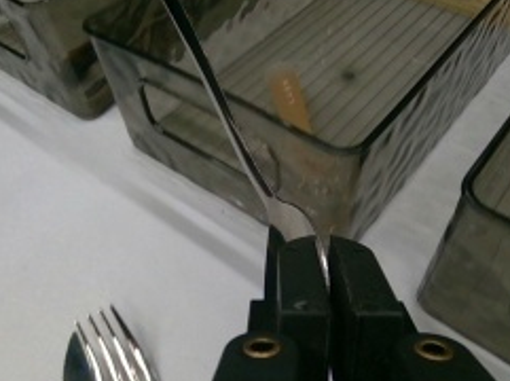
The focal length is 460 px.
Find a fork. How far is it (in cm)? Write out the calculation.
Pixel: (111, 379)
Endpoints: (63, 365), (148, 363)
Span in the image = sqrt((148 - 63)^2 + (365 - 363)^2) = 85 px
Real span ≈ 3.7 cm
Depth = focal length * real span / span in the image = 460 * 3.7 / 85 = 20.0 cm
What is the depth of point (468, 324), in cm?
19.1
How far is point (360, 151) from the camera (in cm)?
16.4
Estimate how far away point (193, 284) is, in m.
0.222
